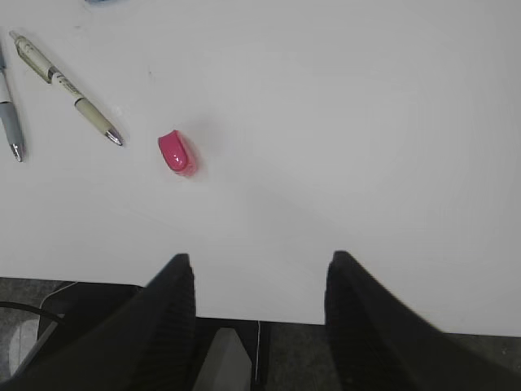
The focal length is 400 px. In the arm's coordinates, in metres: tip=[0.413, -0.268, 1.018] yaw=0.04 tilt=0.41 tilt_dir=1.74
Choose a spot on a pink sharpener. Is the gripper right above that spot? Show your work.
Pink sharpener: at (177, 155)
Spot straight below the gripper: (267, 203)
Offset right in the image ~ -0.072 m
Offset up in the image ~ 0.042 m
Image right, in the arm's axes = (cos(yaw), sin(yaw)) = (cos(0.04), sin(0.04)) = (0.999, 0.040)
Image up, in the arm's axes = (-sin(yaw), cos(yaw)) = (-0.040, 0.999)
Move = offset right * image right + offset up * image up = -0.072 * (0.999, 0.040) + 0.042 * (-0.040, 0.999) = (-0.074, 0.039) m
Target = tip + move = (0.413, -0.268) + (-0.074, 0.039) = (0.339, -0.229) m
Distance to move = sqrt((-0.074)**2 + 0.039**2) = 0.084 m
Lined up (within 0.02 m)? 0.084 >= 0.02, so no
